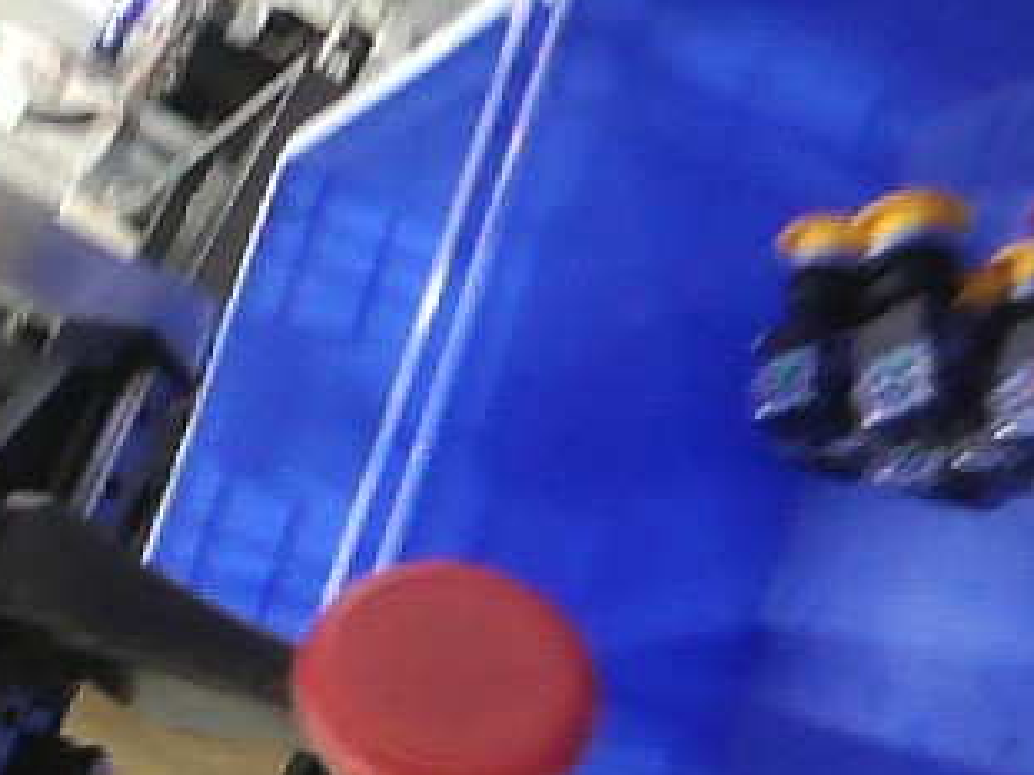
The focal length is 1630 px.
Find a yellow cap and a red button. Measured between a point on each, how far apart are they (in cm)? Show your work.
Yellow cap: pixel (902, 214), depth ≈ 54.0 cm
Red button: pixel (443, 683), depth ≈ 20.4 cm
Offset in the image plane ≈ 19.8 cm
Depth offset = 54.0 − 20.4 = 33.6 cm
Straight-line distance = √(offset in the image plane² + depth offset²) = √(19.8² + 33.6²) = 39.0 cm
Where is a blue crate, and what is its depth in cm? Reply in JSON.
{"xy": [334, 330], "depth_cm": 105.3}
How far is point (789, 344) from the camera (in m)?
0.590
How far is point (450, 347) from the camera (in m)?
0.610
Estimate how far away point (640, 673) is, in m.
0.641
